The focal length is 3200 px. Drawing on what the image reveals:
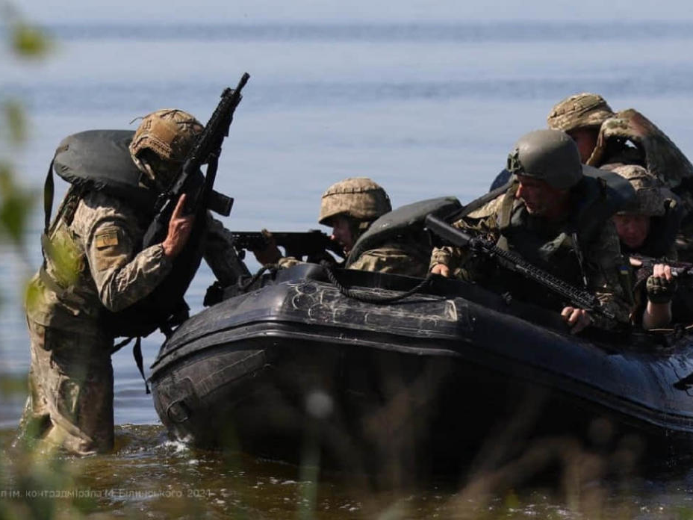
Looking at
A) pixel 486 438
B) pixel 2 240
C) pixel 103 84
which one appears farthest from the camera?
pixel 103 84

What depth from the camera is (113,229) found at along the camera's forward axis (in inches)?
546

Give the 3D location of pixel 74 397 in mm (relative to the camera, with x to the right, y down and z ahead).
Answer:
(-1238, 623, 14548)

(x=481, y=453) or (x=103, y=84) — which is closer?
(x=481, y=453)

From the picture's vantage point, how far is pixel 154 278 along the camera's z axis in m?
13.4

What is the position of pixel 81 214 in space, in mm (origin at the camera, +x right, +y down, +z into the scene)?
(-1173, -203, 14133)

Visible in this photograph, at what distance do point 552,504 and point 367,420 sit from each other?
4.40 ft

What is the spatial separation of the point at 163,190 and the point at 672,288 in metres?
2.73

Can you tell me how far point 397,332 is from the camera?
12.8 metres

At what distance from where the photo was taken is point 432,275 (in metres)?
13.2

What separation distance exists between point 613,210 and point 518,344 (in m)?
1.67

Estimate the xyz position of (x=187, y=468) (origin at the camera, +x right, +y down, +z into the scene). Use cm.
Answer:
(-77, 101, 1551)

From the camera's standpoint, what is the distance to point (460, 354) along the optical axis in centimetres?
1281

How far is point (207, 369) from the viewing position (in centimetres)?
1379

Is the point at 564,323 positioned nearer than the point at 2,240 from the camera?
No

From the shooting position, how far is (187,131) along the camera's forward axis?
14.1 meters

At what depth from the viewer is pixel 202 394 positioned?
14.0 metres

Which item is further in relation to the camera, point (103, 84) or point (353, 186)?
point (103, 84)

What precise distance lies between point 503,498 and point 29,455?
23.2 ft

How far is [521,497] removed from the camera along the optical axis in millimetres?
14273

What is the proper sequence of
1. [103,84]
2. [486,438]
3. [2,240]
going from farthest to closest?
[103,84] → [486,438] → [2,240]

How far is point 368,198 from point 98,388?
5.13ft

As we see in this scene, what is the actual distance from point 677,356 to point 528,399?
269 cm
